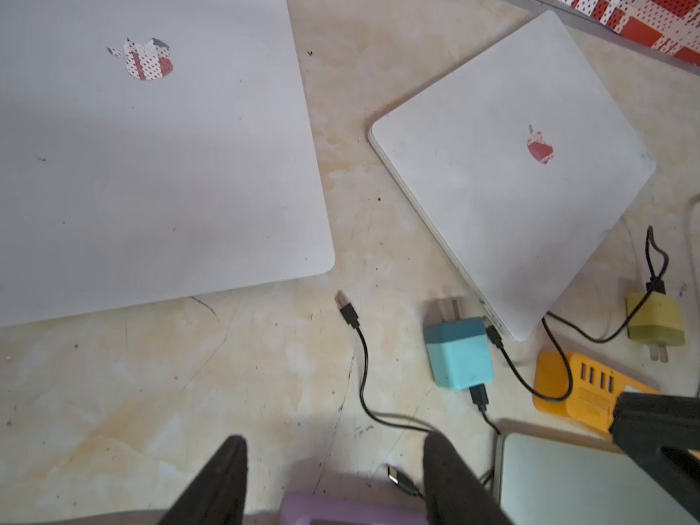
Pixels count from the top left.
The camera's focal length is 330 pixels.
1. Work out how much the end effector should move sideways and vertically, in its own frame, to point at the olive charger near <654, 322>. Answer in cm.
30.6 cm right, 9.6 cm down
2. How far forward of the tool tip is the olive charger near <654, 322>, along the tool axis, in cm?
roughly 19.2 cm
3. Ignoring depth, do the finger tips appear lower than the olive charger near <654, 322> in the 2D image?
yes
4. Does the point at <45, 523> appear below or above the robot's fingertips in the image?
below
